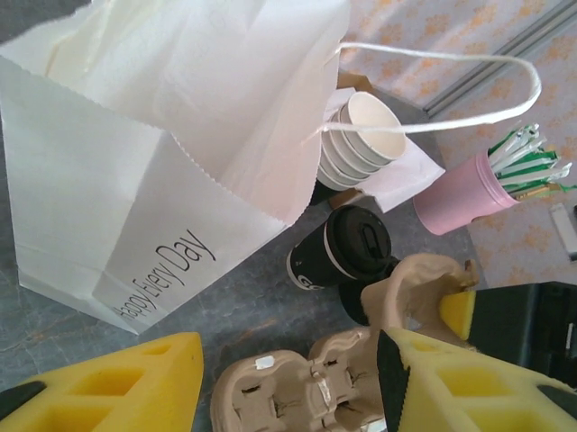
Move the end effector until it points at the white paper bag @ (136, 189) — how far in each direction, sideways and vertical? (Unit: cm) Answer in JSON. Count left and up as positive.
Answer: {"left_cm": 7, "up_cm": 2}
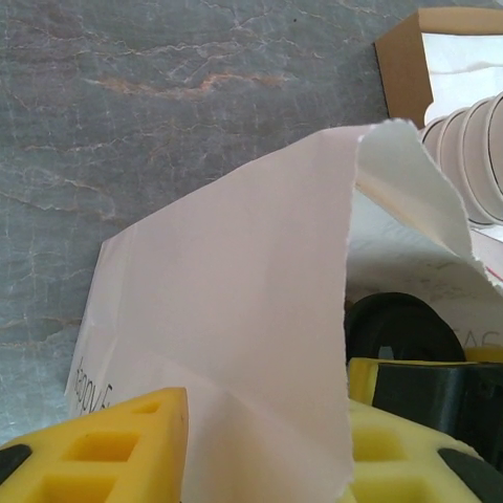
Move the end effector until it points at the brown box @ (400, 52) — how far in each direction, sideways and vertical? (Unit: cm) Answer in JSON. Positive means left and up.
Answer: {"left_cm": -16, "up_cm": 7}
